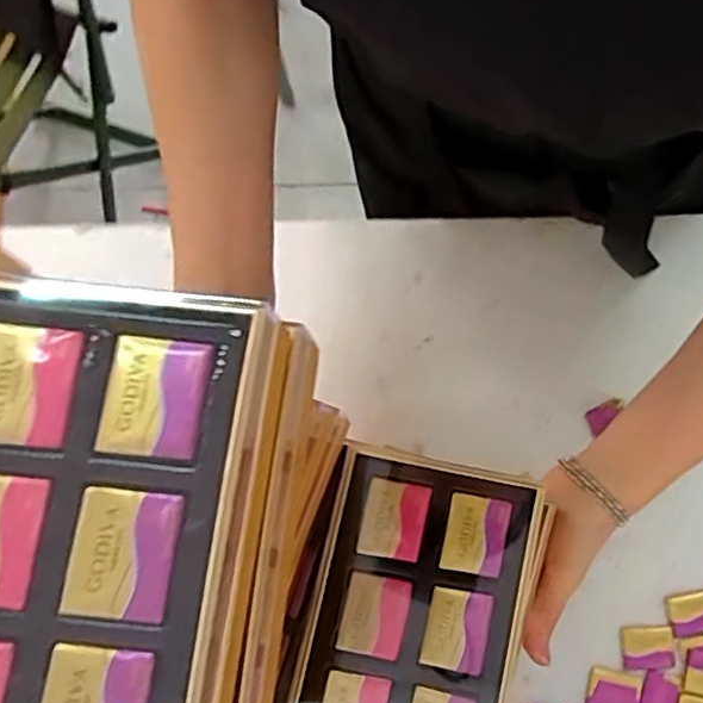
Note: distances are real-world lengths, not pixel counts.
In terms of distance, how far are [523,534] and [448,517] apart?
4.0cm

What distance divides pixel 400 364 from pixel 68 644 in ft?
1.31

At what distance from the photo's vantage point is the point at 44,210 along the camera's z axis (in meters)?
1.70

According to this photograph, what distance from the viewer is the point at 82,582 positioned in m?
0.22

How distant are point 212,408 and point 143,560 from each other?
0.05 metres

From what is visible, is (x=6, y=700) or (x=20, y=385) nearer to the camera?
(x=6, y=700)

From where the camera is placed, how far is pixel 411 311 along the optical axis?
0.60m

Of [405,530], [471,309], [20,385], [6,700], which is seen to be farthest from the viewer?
[471,309]

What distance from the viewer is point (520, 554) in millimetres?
331

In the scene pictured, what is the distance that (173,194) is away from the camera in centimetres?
41.2

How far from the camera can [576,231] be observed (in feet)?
1.98

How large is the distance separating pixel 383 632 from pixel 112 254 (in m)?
0.46

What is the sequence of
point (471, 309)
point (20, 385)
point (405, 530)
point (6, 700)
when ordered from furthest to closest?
1. point (471, 309)
2. point (405, 530)
3. point (20, 385)
4. point (6, 700)

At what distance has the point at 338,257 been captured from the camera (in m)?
0.61

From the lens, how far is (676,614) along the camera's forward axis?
487mm

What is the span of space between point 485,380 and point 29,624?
42.6 centimetres

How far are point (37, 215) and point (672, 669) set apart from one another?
5.303 ft

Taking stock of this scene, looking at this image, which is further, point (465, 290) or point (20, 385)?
point (465, 290)

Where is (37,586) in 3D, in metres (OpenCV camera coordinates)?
(-0.093, 0.074, 0.222)

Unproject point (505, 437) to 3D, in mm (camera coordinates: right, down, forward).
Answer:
(133, 75, 564)

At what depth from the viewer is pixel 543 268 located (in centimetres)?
60.4

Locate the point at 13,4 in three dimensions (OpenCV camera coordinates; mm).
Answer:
(-483, -504, 1231)
